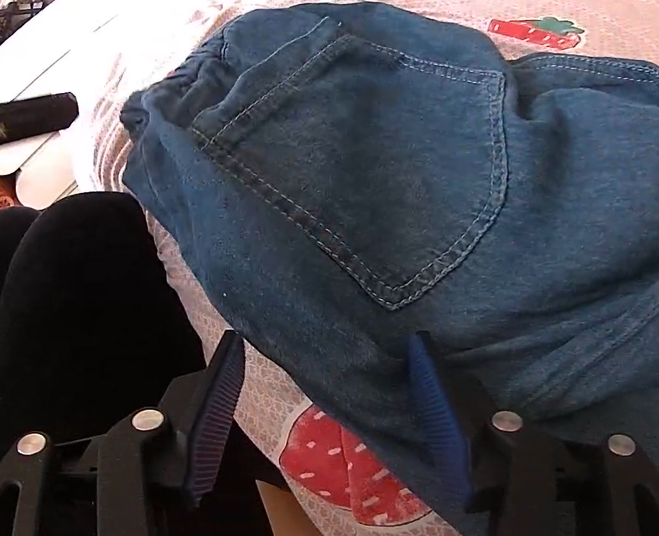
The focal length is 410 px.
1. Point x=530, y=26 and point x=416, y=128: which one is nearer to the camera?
point x=416, y=128
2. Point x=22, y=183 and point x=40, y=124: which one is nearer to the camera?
point x=40, y=124
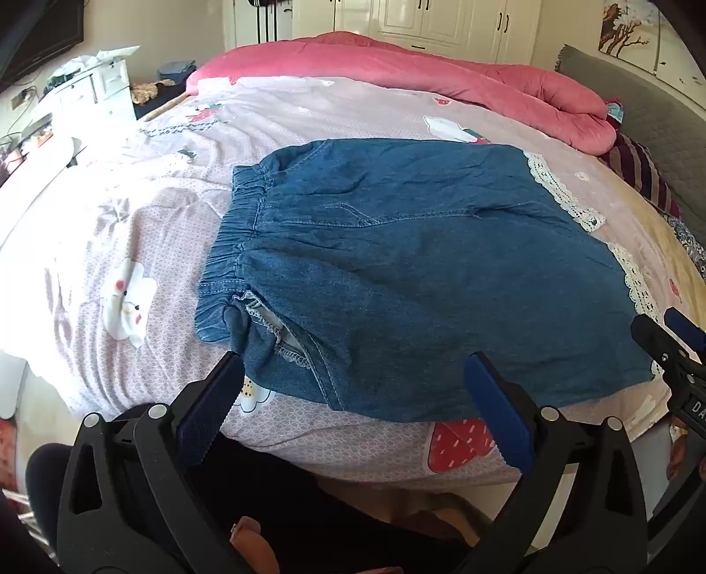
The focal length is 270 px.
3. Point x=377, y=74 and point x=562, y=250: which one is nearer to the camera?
point x=562, y=250
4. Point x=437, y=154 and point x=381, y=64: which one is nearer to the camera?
point x=437, y=154
